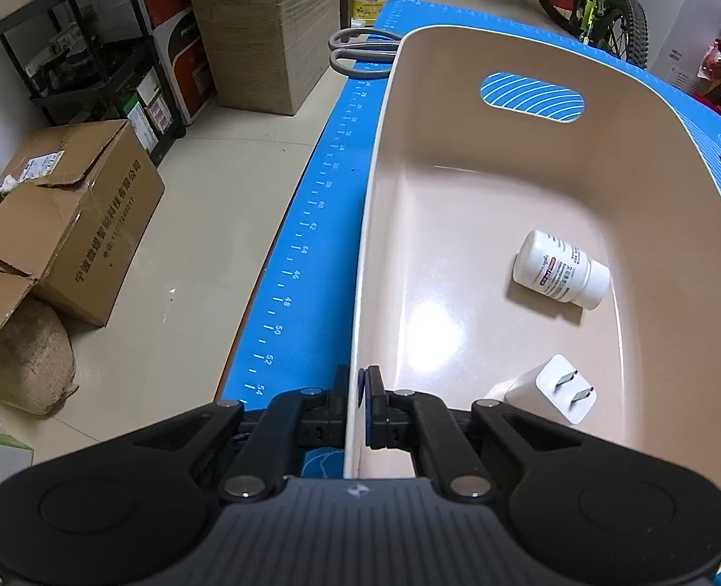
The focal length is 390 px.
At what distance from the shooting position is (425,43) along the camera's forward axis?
0.643 ft

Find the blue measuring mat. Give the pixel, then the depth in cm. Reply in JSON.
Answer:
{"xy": [317, 233], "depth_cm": 26.3}

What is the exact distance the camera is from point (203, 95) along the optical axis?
37.09 inches

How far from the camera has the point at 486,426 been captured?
0.083m

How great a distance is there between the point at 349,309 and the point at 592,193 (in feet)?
0.727

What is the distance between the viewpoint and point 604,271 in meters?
0.215

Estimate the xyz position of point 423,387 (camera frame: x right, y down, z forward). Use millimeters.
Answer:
(37, 55, 220)

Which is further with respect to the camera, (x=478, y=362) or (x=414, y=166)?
(x=414, y=166)

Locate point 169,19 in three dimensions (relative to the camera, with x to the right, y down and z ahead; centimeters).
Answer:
(-46.0, -65.3, 66.7)

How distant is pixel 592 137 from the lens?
239 millimetres

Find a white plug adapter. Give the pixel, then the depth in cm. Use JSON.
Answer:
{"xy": [555, 391], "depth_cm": 17.2}

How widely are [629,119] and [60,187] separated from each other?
87.2cm

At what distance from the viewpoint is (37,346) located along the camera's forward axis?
54.9 centimetres

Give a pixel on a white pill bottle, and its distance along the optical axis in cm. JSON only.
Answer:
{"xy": [559, 273], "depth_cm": 21.9}

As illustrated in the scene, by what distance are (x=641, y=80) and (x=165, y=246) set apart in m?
0.971

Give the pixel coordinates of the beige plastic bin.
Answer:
(384, 162)

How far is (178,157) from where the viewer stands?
901 millimetres

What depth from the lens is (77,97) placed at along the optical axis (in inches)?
23.75

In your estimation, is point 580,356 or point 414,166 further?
point 414,166

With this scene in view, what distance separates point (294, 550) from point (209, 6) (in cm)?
100.6
